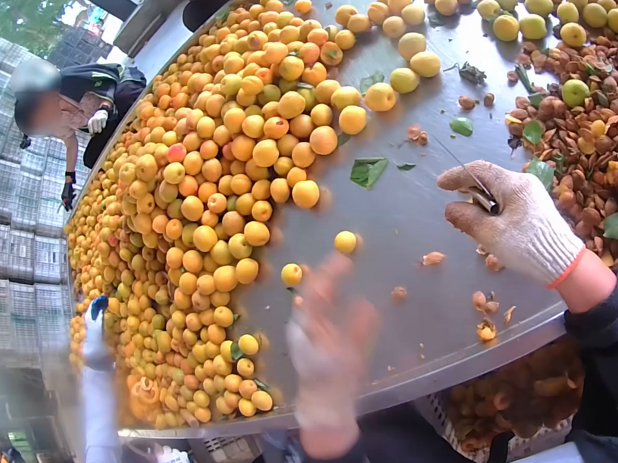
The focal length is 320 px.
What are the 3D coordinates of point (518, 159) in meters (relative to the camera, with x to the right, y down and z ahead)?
(0.277, -0.099, 0.355)

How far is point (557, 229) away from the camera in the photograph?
19.7 cm

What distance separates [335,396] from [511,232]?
0.201 meters

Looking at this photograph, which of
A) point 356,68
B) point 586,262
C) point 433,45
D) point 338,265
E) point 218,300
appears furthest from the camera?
point 218,300

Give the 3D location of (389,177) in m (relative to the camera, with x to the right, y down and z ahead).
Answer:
(0.117, -0.079, 0.453)

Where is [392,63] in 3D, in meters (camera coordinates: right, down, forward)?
(0.130, -0.295, 0.488)

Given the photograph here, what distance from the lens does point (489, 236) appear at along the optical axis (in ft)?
0.733

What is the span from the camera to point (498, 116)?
377mm

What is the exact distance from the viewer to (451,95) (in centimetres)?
41.8

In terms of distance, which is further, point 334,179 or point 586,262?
point 334,179

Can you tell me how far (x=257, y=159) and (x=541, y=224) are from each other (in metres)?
0.442

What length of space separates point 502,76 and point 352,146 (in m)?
0.268

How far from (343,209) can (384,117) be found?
16.5 cm

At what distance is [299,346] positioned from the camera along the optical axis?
0.867ft

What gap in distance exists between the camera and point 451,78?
0.421 metres

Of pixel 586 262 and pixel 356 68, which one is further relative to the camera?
pixel 356 68

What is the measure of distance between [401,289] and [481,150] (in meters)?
0.226

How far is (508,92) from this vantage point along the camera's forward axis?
1.219 ft

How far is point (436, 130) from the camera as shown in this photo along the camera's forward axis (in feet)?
1.384

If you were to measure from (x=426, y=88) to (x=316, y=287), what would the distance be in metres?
0.370

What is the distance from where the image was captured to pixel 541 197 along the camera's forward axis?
0.678 feet

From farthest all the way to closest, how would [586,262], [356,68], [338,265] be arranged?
[356,68] → [338,265] → [586,262]

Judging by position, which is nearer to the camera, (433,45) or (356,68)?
(433,45)
